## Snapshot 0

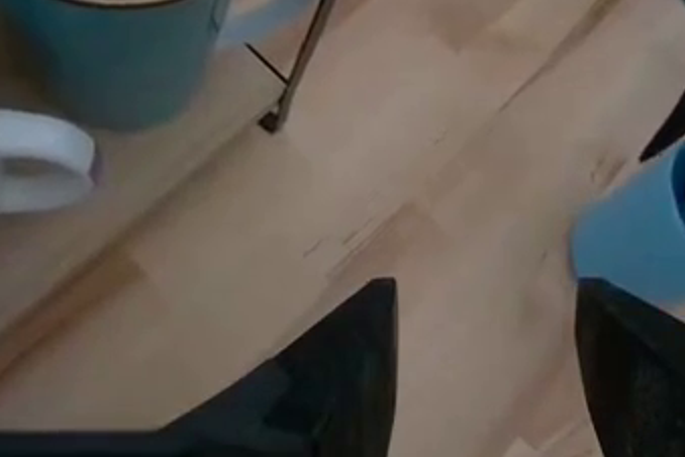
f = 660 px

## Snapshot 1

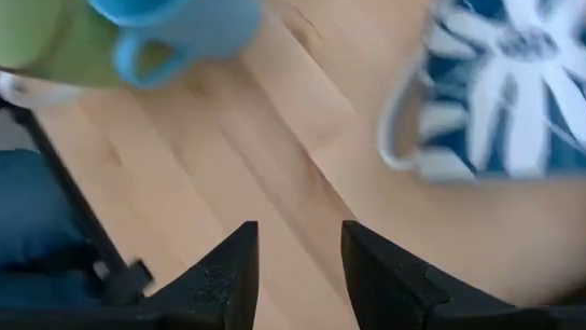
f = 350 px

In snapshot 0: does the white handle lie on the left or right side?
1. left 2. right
1.
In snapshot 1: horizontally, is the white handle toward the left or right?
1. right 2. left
2.
